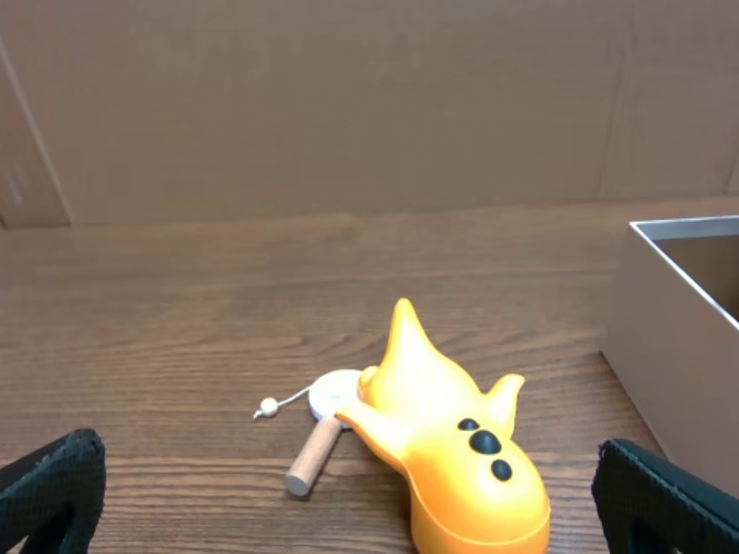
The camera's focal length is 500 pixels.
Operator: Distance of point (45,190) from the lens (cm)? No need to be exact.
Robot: 62
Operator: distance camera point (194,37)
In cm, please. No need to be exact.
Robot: 52
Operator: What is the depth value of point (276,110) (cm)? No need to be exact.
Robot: 56
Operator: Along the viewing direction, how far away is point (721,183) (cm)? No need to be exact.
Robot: 59
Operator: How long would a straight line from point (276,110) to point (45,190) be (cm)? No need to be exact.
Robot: 32
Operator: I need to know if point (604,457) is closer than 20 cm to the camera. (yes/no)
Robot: Yes
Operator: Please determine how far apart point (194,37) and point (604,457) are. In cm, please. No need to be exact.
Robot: 57
